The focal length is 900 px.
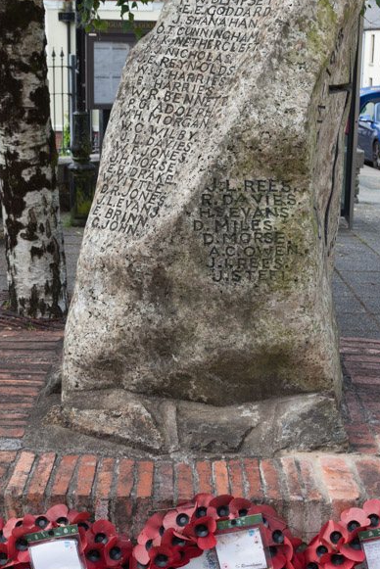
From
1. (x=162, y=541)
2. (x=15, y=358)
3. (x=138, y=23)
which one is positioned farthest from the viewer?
(x=138, y=23)

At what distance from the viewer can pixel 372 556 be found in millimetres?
2465

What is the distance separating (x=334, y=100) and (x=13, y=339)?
1.69 m

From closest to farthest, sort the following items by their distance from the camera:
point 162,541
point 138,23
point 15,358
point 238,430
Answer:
point 162,541
point 238,430
point 15,358
point 138,23

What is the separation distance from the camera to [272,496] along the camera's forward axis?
255cm

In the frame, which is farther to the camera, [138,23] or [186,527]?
[138,23]

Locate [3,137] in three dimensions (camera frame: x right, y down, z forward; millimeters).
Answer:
(-1155, -909, 5570)

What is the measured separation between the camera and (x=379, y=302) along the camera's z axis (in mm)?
6913

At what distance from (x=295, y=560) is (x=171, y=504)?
376mm

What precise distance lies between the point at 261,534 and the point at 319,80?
1384mm

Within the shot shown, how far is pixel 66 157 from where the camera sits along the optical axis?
1102 centimetres

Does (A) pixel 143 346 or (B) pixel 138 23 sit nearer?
(A) pixel 143 346

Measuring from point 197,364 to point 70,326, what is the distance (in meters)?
0.47

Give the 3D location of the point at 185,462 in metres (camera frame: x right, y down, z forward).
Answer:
(-0.01, 0.55, 2.76)

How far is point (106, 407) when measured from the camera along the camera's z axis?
2934 mm

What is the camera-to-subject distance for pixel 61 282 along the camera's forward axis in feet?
19.4

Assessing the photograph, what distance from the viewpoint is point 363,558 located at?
2445 mm

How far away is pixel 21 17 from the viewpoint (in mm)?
5352

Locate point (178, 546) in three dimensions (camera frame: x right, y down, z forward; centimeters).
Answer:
(-3, 72, 245)

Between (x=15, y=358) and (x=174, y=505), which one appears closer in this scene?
(x=174, y=505)

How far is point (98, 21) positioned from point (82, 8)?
0.42 meters

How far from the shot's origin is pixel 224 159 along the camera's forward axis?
9.01 ft

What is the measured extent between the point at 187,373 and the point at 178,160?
0.69 m
